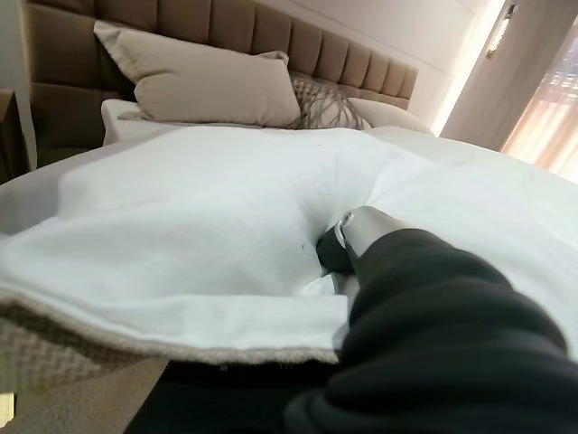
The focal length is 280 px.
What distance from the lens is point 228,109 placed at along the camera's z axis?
38.38 inches

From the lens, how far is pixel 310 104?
1189mm

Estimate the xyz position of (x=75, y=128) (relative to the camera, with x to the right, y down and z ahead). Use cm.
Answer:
(-73.6, -32.0, 97.5)

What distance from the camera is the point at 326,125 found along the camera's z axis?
3.876ft

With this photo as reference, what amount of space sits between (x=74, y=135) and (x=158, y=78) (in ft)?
1.251

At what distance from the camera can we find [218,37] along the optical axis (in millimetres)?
1146

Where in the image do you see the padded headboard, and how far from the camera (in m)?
[227,31], 1.157 m

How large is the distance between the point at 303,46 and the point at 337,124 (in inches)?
19.99

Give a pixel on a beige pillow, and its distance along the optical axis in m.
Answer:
(209, 86), 0.948 m

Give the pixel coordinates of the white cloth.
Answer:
(181, 208)

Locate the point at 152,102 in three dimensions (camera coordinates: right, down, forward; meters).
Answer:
(-0.413, -0.363, 0.860)

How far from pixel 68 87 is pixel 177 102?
0.394 metres

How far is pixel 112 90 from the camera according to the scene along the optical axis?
3.283 ft

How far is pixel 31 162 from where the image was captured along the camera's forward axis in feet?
3.268

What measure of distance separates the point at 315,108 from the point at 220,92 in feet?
1.357

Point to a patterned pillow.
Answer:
[325, 95]

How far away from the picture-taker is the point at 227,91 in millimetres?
982

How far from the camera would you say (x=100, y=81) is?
3.192ft
